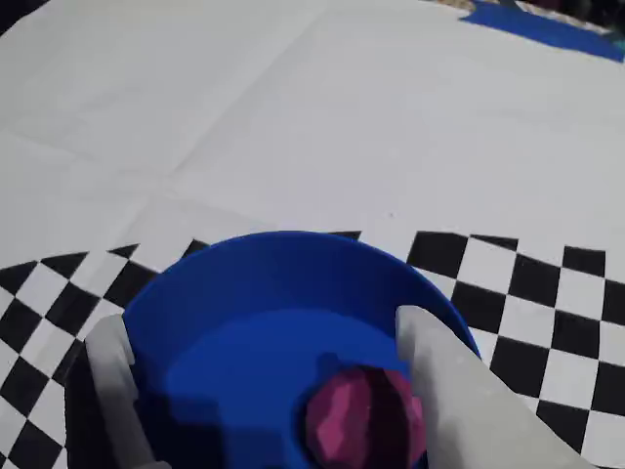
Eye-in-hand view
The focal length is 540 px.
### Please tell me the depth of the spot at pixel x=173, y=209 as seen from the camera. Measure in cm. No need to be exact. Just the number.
22

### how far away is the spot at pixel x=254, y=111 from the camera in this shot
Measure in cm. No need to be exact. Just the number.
26

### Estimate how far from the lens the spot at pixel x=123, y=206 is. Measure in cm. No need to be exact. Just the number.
22

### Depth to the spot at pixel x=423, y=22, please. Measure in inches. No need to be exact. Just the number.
13

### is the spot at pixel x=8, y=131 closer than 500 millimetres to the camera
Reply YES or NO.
YES

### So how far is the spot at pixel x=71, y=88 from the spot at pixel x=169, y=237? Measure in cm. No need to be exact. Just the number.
16

